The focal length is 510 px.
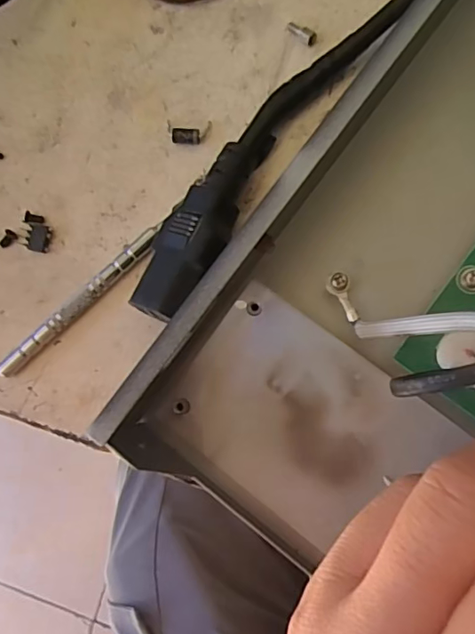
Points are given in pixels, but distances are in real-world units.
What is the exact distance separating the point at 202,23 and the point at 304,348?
0.123 meters

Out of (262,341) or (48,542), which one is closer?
(262,341)

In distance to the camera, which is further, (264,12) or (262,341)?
(264,12)

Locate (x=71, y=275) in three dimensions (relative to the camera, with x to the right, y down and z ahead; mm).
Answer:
(-58, -14, 178)

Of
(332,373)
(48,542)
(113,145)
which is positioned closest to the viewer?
(332,373)

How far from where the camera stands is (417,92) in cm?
17.5

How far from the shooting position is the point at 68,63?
7.36 inches

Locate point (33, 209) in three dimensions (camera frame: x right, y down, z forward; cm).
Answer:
(-7.2, -3.8, 18.1)

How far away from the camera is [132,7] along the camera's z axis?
0.617 ft

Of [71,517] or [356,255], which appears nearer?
[356,255]

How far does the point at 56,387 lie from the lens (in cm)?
17.3

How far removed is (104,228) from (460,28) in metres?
0.140

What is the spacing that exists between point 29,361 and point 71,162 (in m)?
0.072

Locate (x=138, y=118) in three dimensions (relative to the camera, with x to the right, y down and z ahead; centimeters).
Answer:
(-3.5, -7.1, 18.3)

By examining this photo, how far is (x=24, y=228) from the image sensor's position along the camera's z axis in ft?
0.583

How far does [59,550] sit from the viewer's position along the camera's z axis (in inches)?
36.20

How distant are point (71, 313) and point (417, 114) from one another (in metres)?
0.135

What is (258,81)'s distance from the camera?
7.12 inches

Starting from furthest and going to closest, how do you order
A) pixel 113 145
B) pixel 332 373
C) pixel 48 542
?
pixel 48 542 > pixel 113 145 > pixel 332 373

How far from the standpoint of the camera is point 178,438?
0.165 metres

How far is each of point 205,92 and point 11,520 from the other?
96.6cm

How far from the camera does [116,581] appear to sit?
428 millimetres

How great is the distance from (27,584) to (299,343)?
956mm
